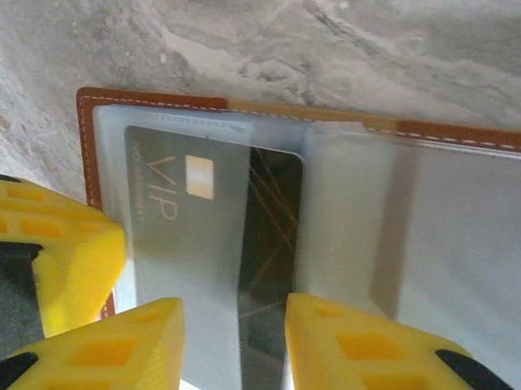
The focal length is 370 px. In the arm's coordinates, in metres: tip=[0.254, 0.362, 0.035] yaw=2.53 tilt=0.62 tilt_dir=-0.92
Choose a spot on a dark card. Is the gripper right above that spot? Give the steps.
Dark card: pixel (270, 230)
Where the gripper would land: (255, 295)
Gap right in the image ≈ 0.004 m
Gap up in the image ≈ 0.020 m
Image right, in the arm's axes = (cos(yaw), sin(yaw)) = (cos(2.53), sin(2.53)) = (-0.819, 0.574)
Image up, in the arm's axes = (-sin(yaw), cos(yaw)) = (-0.574, -0.819)
Move = gap right * image right + gap up * image up = 0.004 * (-0.819, 0.574) + 0.020 * (-0.574, -0.819) = (-0.015, -0.014) m
Goal = tip + move = (0.254, 0.362) + (-0.015, -0.014) = (0.239, 0.348) m
Distance to move = sqrt((-0.015)^2 + (-0.014)^2) = 0.021 m
Lined up (within 0.02 m)? 0.021 >= 0.02, so no
